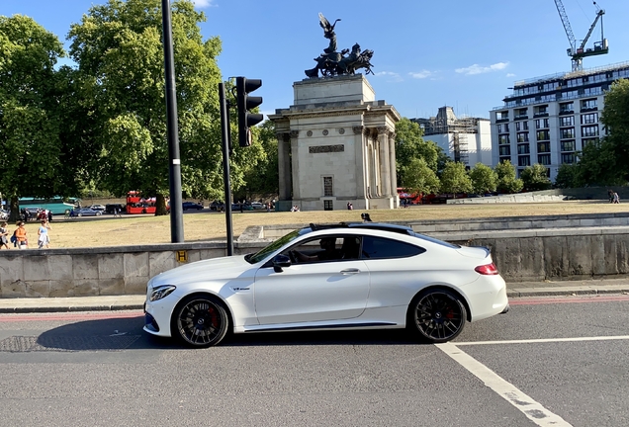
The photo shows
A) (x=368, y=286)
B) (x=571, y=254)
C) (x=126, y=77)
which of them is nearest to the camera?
(x=368, y=286)

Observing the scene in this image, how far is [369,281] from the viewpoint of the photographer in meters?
6.99

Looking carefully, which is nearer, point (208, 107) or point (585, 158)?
point (208, 107)

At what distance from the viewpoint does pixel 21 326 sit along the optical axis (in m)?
8.98

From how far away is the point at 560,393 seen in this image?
5078 millimetres

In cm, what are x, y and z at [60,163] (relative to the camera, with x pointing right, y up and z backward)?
(-2015, 397, -4197)

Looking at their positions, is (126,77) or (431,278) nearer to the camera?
(431,278)

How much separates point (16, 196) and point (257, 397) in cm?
4302

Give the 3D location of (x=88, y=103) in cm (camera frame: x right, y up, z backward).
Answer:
(-1658, 809, -3878)

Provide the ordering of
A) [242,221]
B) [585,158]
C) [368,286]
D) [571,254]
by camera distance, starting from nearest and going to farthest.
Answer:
[368,286]
[571,254]
[242,221]
[585,158]

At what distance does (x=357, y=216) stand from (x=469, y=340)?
24169 mm

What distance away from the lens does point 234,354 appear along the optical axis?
6738 mm

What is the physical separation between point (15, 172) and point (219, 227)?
22396mm

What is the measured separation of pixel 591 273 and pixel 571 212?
65.1 ft

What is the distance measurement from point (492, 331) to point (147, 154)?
3458 cm

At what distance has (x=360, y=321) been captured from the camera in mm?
7008

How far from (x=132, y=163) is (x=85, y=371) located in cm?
3328

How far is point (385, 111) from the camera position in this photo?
166 ft

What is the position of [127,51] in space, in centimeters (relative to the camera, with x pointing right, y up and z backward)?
(-1324, 1143, -3734)

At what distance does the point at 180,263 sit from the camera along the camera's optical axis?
1155 cm

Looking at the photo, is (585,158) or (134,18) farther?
(585,158)

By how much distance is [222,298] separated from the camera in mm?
6918

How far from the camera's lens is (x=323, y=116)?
49.2m
